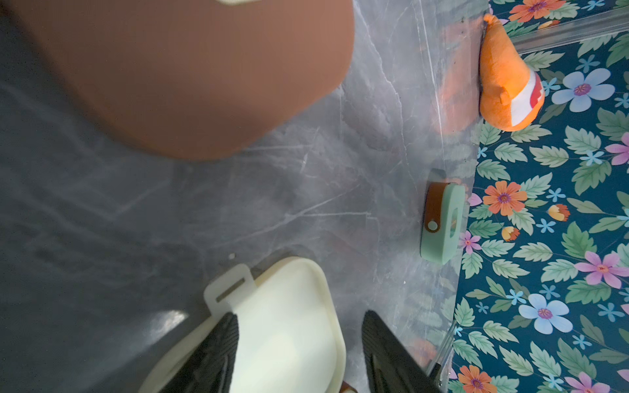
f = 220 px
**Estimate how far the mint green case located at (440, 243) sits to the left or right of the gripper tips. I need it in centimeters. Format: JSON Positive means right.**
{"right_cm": 18.3}

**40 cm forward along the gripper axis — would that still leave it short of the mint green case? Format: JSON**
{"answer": false}

